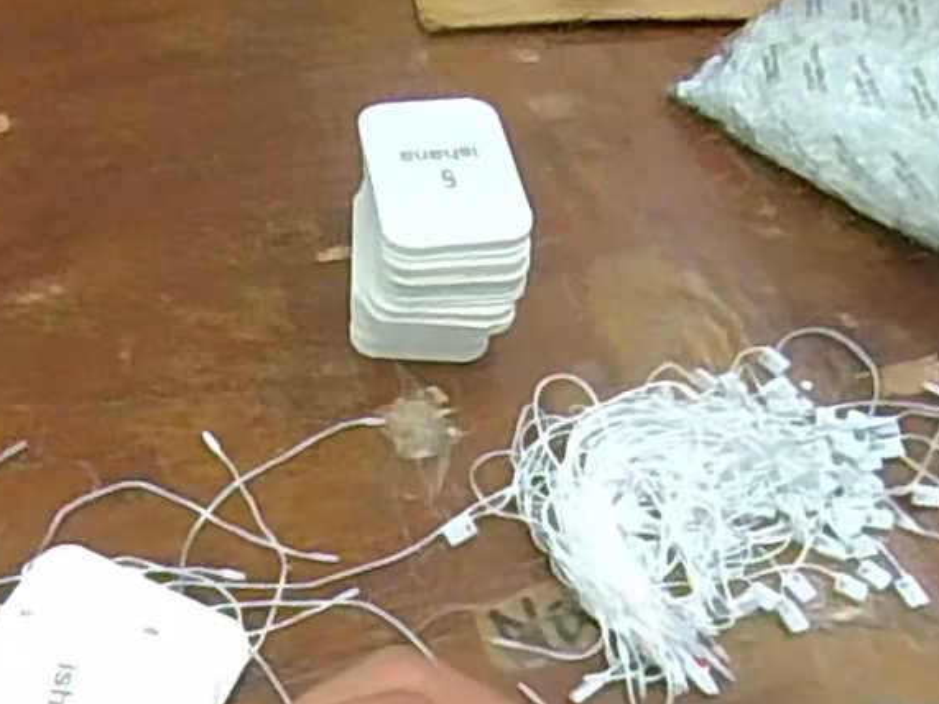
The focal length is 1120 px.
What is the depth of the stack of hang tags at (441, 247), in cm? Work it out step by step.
Endpoints: (443, 97), (443, 363)
True span ≈ 9.5 cm
Span in pixels = 363 - 97 = 266 px
Distance from the camera = focal length * true span / span in pixels = 1120 * 9.5 / 266 = 40.0 cm
